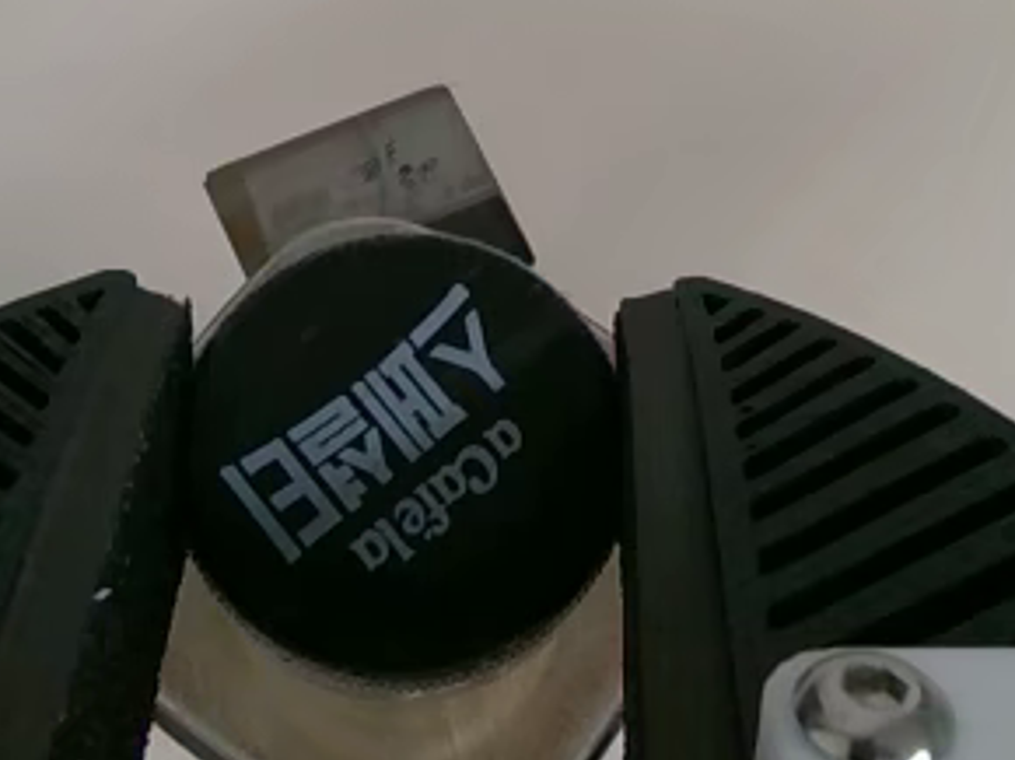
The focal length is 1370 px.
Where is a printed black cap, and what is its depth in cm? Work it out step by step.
Location: (407, 408)
Edge pixels: (402, 236), (402, 677)
Size in pixels = 677 − 236 = 441 px
Real size ≈ 3.7 cm
Depth = focal length × real size ÷ size in pixels = 1370 × 3.7 ÷ 441 = 11.5 cm
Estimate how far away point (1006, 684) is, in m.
0.069
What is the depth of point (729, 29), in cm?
34.5
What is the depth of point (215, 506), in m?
0.114
